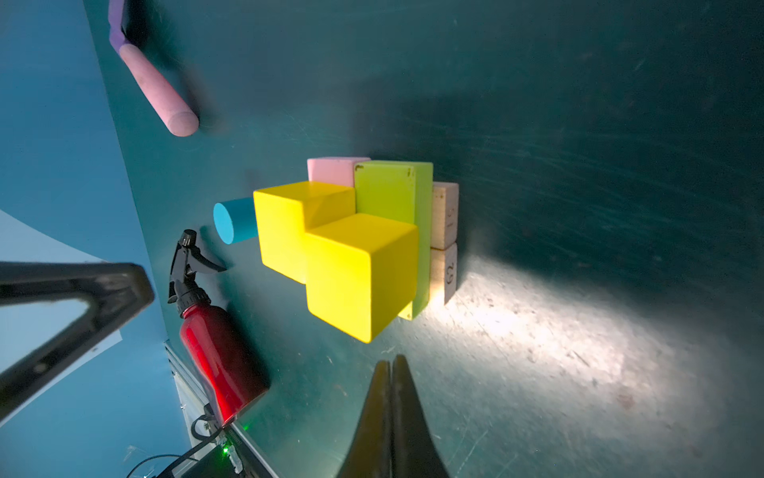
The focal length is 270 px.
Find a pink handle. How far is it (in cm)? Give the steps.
Position in the image: (181, 122)
Edge pixels: (120, 47), (191, 134)
Size in the image = sqrt((191 - 120)**2 + (134 - 47)**2) = 112 px
Physical size ~ 10.8 cm
Depth = focal length * physical size / size in the image = 270 * 10.8 / 112 = 26.0 cm
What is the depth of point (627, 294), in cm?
9.1
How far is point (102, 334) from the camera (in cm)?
9.0
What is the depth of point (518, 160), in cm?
10.2
